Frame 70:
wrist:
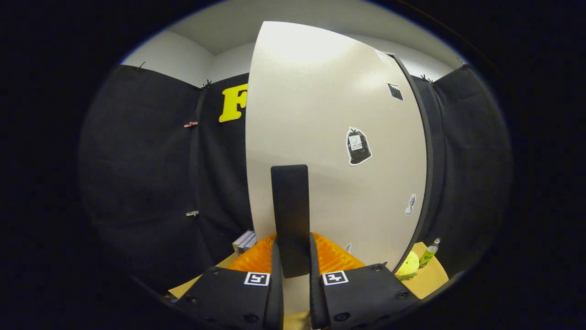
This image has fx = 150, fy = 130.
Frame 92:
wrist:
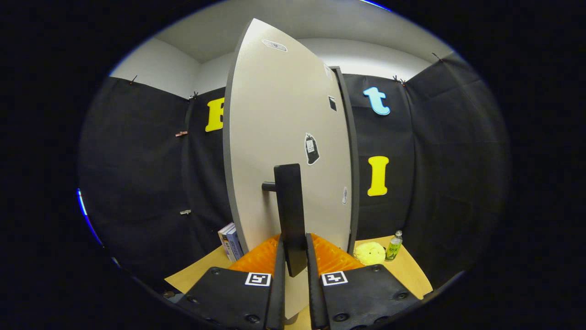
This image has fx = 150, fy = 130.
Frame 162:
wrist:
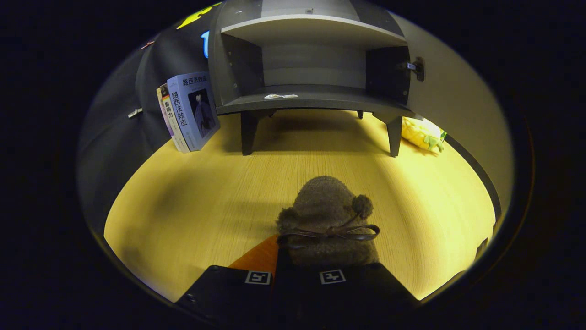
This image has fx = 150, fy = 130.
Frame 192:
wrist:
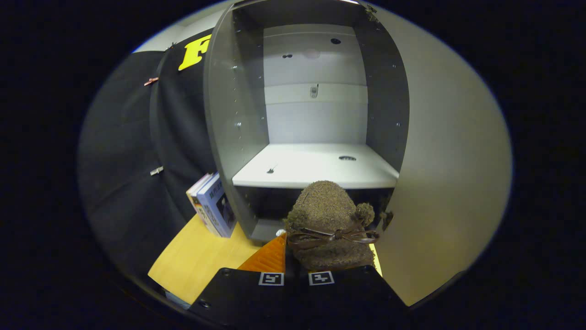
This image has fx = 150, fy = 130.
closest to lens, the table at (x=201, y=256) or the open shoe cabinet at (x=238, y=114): The open shoe cabinet.
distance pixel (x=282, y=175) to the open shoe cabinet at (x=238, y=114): 0.181 meters.
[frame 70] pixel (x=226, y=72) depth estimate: 0.795 meters.
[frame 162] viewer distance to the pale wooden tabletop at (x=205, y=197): 0.206 meters.
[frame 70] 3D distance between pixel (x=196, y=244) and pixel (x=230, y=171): 0.656 meters.
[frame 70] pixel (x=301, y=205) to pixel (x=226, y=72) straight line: 1.227 meters.
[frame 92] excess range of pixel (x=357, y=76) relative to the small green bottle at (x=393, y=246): 0.514 meters.
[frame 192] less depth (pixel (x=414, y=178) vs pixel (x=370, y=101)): Pixel (x=414, y=178).
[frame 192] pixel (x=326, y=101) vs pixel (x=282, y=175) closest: Pixel (x=282, y=175).
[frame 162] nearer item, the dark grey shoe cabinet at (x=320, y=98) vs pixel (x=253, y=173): The dark grey shoe cabinet at (x=320, y=98).
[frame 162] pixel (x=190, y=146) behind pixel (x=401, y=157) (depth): 0.048 meters.
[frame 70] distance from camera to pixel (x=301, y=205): 0.125 meters.
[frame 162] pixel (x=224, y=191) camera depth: 0.216 meters.
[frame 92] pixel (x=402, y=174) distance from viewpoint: 0.930 meters.
